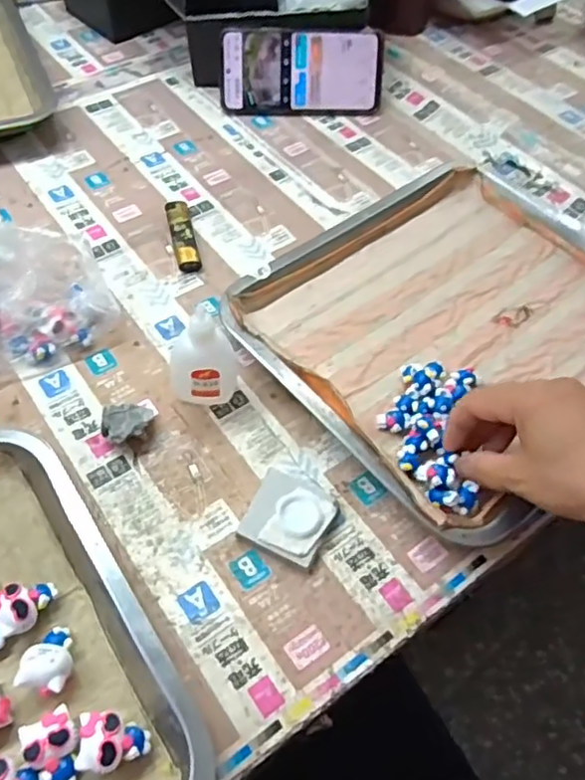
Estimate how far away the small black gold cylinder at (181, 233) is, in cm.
54.5
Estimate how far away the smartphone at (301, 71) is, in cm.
65.2
